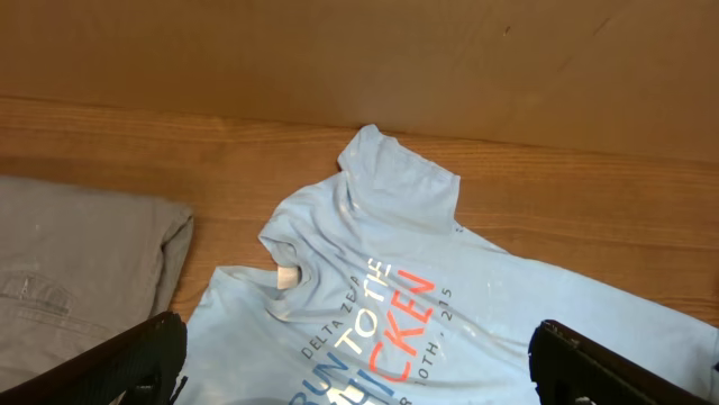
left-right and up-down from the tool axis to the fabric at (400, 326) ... Right 2.1 inches and down 11.6 inches.
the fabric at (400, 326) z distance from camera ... 19.5 inches.
